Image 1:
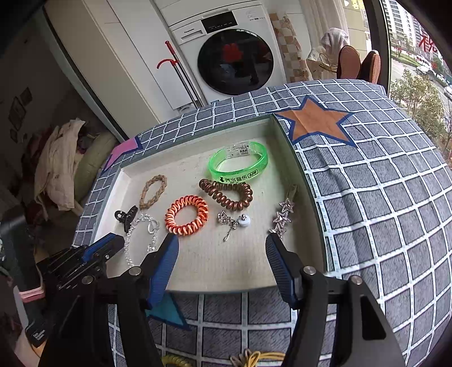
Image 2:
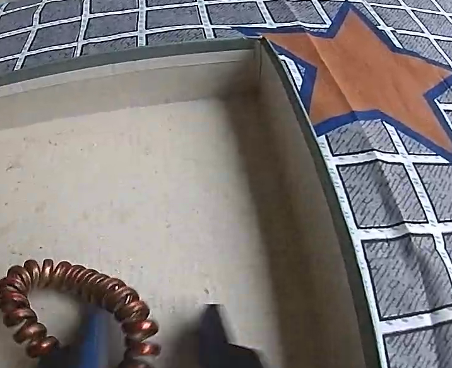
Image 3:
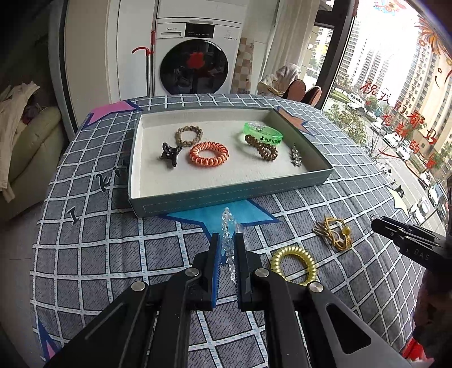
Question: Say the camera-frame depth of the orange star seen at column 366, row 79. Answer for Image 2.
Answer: ~21.4 cm

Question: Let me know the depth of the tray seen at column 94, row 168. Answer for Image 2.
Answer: ~16.9 cm

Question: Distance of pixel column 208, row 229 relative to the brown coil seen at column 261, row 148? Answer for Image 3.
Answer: ~15.5 cm

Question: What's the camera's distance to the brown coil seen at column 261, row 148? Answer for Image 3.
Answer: ~26.7 cm

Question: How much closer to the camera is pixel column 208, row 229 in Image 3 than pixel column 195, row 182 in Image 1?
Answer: 5.0 cm

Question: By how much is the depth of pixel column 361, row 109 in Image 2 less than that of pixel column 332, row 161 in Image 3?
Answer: 12.3 cm

